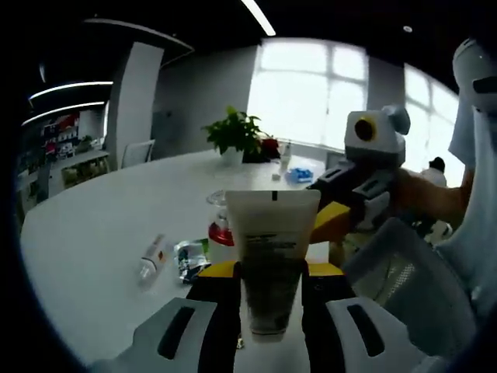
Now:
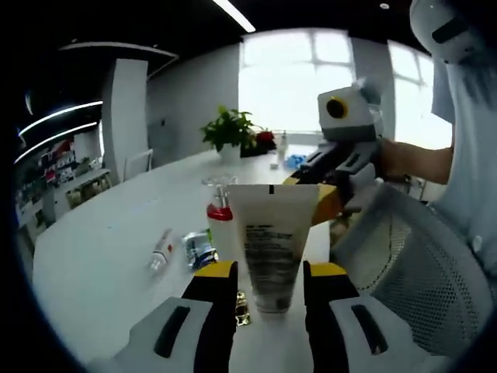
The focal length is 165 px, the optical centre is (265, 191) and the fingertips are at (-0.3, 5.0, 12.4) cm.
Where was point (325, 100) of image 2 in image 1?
[355, 120]
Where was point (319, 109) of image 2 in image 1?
[347, 127]
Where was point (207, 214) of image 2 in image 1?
[209, 233]
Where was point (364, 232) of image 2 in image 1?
[367, 264]
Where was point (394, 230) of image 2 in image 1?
[397, 265]
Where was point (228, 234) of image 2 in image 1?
[227, 255]
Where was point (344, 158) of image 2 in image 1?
[362, 181]
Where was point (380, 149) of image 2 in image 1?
[398, 180]
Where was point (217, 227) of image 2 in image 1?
[216, 246]
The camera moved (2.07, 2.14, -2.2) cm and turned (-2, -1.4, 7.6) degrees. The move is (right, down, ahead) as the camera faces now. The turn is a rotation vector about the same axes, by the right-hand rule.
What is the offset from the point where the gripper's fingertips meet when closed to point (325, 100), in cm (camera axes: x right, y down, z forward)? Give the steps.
In image 1: (355, 120)
Lens distortion: too large to triangulate
Depth: about 15.9 cm
Right of the camera: about 6.9 cm
Down from the camera: about -10.4 cm
Offset = (right, down, depth) - fingertips = (6.9, -10.4, 15.9) - (-0.3, 5.0, 12.4) = (7.2, -15.4, 3.5) cm
Between the fingers? no
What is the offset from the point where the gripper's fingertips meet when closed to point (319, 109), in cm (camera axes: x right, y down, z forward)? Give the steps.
In image 1: (347, 127)
Lens distortion: too large to triangulate
Depth: about 17.8 cm
Right of the camera: about 6.7 cm
Down from the camera: about -10.2 cm
Offset = (right, down, depth) - fingertips = (6.7, -10.2, 17.8) - (-0.3, 5.0, 12.4) = (7.0, -15.2, 5.4) cm
Between the fingers? no
